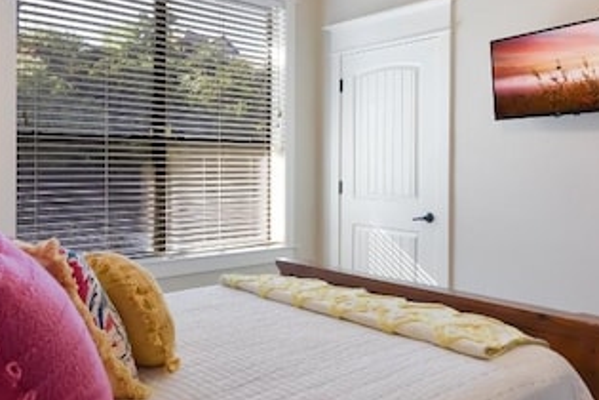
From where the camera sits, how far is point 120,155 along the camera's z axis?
3.17 m

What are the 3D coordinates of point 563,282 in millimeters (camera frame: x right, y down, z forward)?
(1328, 410, 2768)

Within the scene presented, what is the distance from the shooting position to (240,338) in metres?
1.71

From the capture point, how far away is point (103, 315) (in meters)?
1.34

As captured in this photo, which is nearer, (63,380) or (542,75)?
(63,380)

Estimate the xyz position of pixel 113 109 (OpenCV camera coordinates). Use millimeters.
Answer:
(-1032, -509, 3118)

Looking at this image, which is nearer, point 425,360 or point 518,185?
point 425,360

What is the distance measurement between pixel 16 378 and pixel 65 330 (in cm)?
12

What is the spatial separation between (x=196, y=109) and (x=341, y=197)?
117 cm

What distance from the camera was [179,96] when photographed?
3.37m

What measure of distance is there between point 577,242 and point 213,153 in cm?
216

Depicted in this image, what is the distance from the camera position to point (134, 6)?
3154mm

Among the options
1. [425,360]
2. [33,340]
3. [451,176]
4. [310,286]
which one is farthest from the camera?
[451,176]

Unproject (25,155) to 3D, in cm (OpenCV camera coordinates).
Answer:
(-137, -23, 285)

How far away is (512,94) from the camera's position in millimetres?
2848

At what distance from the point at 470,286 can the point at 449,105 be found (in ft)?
3.45

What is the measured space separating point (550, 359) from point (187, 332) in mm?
1063

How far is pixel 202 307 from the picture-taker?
2.08 metres

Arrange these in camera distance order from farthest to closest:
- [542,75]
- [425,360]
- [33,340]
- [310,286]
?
[542,75] → [310,286] → [425,360] → [33,340]

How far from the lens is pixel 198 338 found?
173 cm

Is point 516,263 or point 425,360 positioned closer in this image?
point 425,360

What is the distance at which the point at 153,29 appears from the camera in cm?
324

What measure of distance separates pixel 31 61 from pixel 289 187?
5.80 ft
